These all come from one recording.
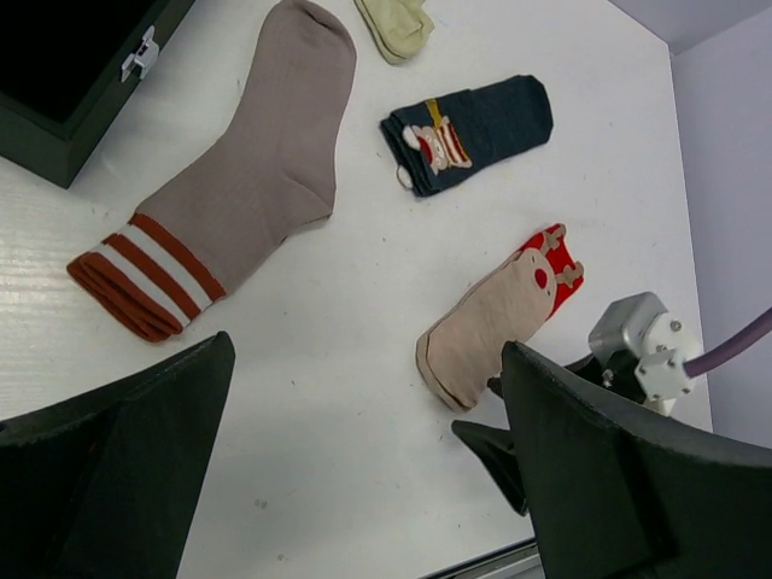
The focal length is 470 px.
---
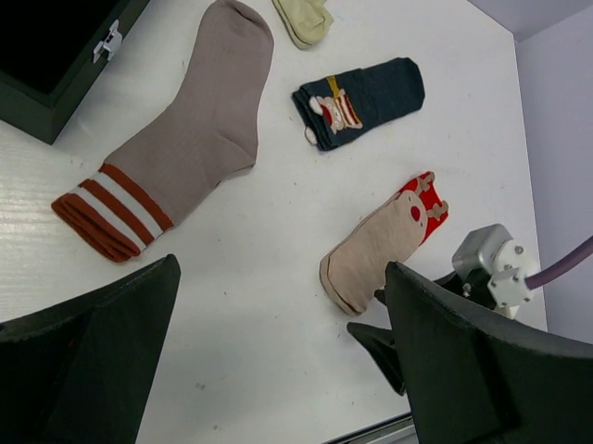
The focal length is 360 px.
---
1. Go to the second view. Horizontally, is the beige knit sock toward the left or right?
left
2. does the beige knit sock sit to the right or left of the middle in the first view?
left
